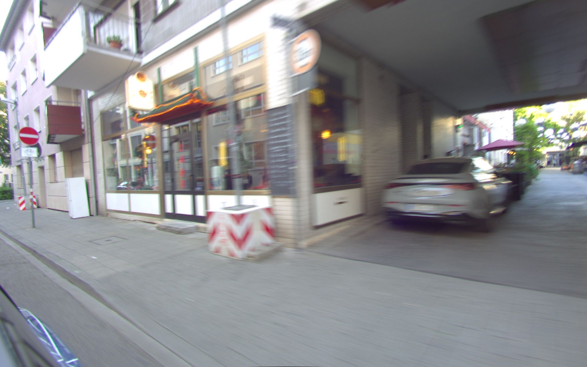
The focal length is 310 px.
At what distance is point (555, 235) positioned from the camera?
201 inches

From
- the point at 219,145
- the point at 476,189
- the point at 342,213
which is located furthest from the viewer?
the point at 219,145

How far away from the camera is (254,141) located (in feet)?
20.8

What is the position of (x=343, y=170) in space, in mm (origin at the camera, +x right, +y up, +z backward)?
(1275, 277, -7095)

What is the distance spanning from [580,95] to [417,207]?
40.5ft

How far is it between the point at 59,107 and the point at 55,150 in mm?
4594

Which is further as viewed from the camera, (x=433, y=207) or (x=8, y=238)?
(x=8, y=238)

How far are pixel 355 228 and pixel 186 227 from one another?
12.9 feet

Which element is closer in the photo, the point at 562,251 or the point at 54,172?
the point at 562,251

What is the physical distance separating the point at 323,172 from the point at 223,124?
265cm

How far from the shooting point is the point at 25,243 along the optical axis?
756 cm

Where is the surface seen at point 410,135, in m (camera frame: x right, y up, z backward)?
(4.09, 1.55, -10.30)

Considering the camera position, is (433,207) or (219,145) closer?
(433,207)

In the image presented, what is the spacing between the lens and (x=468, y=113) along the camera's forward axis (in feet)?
48.9

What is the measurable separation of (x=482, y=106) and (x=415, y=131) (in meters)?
6.45

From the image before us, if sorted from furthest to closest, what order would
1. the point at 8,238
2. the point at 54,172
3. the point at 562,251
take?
1. the point at 54,172
2. the point at 8,238
3. the point at 562,251

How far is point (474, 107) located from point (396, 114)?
8.28 metres

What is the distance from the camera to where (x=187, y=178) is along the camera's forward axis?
7440mm

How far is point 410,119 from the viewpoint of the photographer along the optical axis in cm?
1029

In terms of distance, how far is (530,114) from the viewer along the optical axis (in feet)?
142

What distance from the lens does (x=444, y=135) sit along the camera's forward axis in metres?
12.6

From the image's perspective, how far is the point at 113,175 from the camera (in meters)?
11.0

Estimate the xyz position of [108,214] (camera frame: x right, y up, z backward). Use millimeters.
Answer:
(-6404, -1122, -10836)
